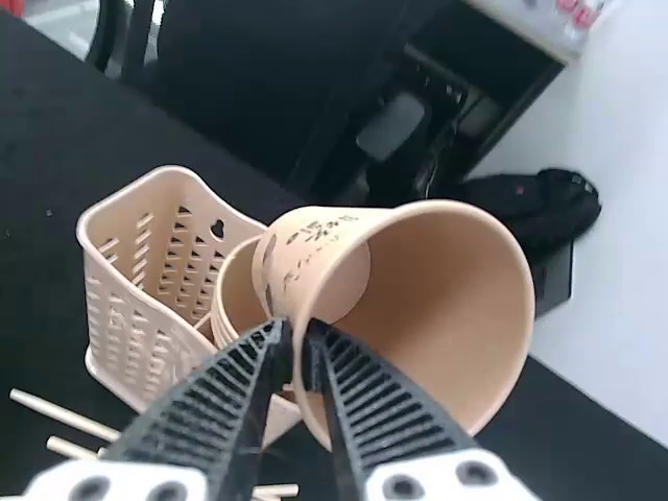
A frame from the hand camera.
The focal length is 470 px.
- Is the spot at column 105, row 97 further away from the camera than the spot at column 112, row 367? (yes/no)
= yes
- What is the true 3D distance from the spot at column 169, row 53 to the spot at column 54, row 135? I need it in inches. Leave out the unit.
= 11.6
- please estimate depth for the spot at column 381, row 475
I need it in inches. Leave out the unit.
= 3.0
